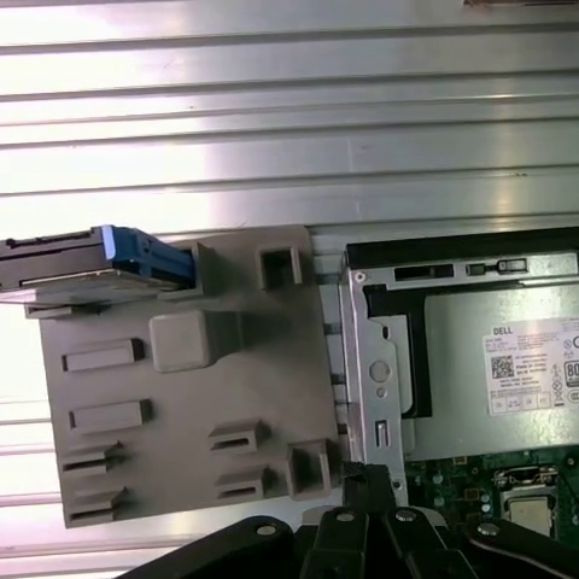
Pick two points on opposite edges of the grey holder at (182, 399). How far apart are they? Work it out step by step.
Physical span ≈ 21.6 cm
Opposite edges: (48, 393), (327, 357)
Span in the image = √((327 - 48)² + (393 - 357)²) = 281 px
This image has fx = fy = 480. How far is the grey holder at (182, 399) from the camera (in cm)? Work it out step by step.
Distance = focal length · physical span / span in the image = 480 · 21.6 / 281 = 36.9 cm
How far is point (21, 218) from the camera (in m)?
0.374
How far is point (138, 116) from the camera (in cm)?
37.9
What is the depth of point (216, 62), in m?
0.382
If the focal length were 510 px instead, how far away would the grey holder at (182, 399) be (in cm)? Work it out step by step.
Distance = focal length · physical span / span in the image = 510 · 21.6 / 281 = 39.2 cm
